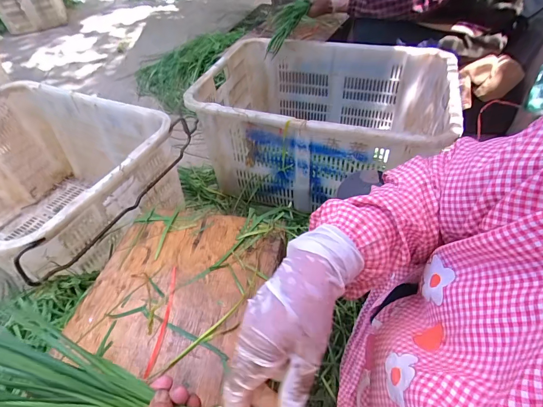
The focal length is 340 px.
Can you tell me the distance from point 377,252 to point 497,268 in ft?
0.292

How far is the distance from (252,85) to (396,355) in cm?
106.9

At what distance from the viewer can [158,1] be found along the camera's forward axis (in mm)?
2257

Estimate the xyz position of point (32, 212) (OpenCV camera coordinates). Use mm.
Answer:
(-766, 29, 1075)

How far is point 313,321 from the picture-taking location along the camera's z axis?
259 millimetres

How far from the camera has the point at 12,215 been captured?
1064 millimetres

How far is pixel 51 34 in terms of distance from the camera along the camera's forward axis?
193.9 cm

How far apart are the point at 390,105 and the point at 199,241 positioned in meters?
0.785

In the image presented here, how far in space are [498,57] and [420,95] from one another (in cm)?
27.8

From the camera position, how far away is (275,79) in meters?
1.140

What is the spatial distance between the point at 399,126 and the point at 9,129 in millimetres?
1225

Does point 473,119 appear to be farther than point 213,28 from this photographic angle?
No

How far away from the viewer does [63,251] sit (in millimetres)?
650

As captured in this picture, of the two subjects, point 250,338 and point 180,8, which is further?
point 180,8

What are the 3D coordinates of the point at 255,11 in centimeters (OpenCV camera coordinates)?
(-9.6, -116.4, 203.4)

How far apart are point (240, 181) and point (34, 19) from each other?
1916mm

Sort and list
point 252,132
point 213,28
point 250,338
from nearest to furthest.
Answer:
point 250,338
point 252,132
point 213,28

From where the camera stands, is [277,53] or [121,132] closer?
[121,132]

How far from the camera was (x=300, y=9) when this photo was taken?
0.965m

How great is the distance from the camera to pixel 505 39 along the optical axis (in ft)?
3.374

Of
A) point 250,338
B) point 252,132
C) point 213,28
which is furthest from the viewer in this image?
point 213,28

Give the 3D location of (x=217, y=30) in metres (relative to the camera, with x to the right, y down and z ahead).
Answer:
(-0.327, -1.047, 2.027)

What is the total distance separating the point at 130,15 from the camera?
2.150 meters
